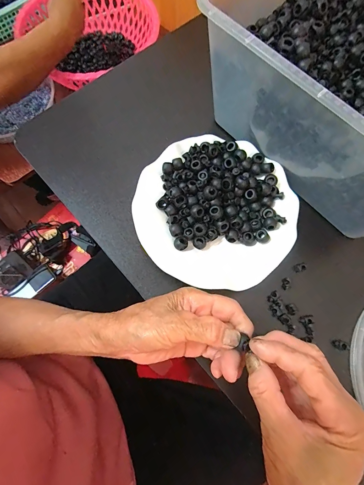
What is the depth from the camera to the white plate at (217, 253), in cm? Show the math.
Opposite edges: (130, 210), (299, 210)
True span across the view ~ 19.6 cm
Span in the image = 299 - 130 = 169 px
Focal length ~ 260 px
Distance = focal length * true span / span in the image = 260 * 19.6 / 169 = 30.2 cm
